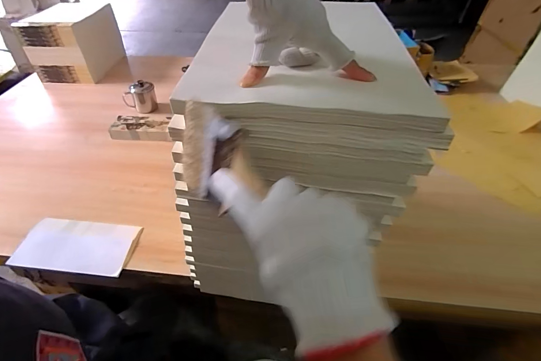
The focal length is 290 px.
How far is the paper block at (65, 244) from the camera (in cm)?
68.6
